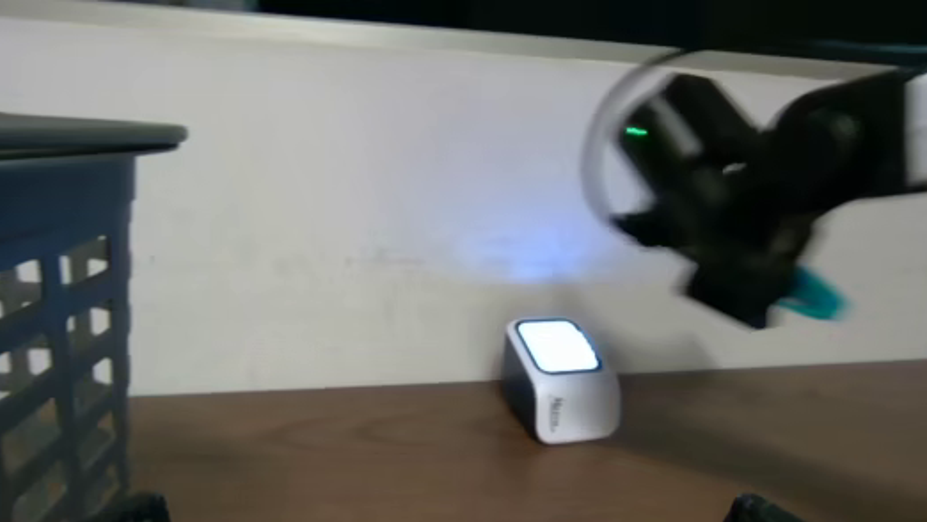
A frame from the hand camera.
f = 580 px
Query: Teleop here, how wide is the white barcode scanner located at column 558, row 382 so I can set the jaws?
Result: 12.1 centimeters
